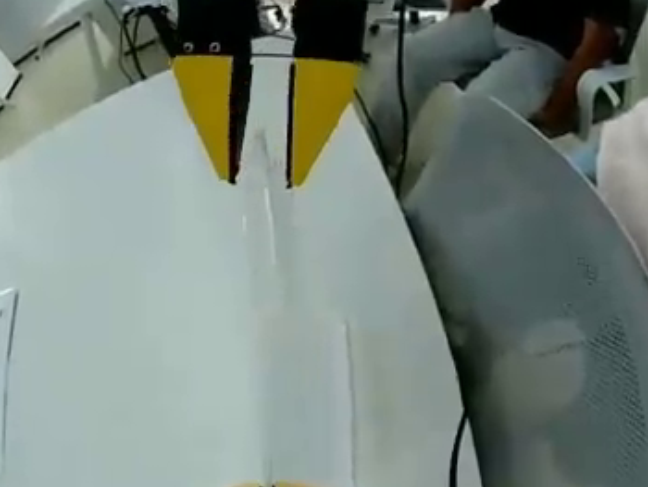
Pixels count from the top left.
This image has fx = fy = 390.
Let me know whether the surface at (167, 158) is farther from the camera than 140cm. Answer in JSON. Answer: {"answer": false}
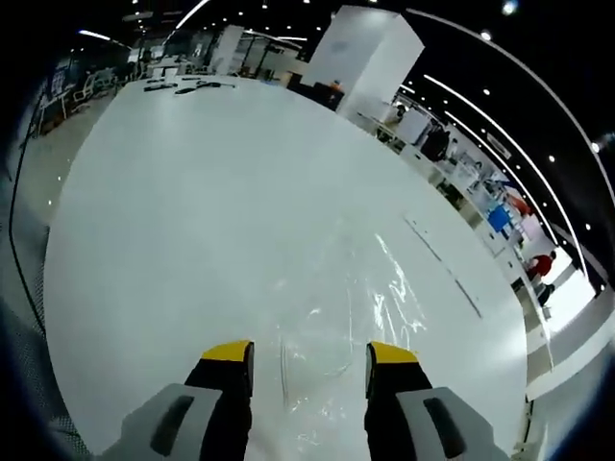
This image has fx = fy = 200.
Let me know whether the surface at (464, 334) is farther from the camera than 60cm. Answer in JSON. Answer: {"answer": false}
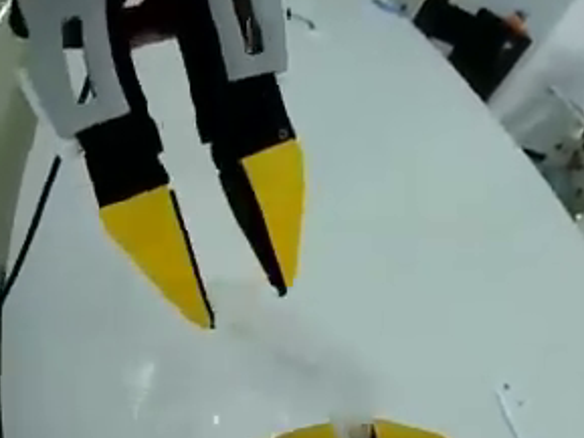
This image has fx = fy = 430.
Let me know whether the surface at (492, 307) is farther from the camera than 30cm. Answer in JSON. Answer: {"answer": true}
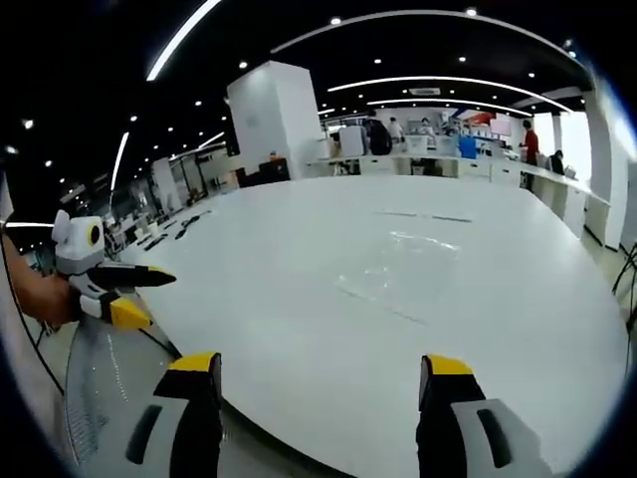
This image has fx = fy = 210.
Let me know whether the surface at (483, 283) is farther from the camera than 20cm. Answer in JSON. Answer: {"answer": true}
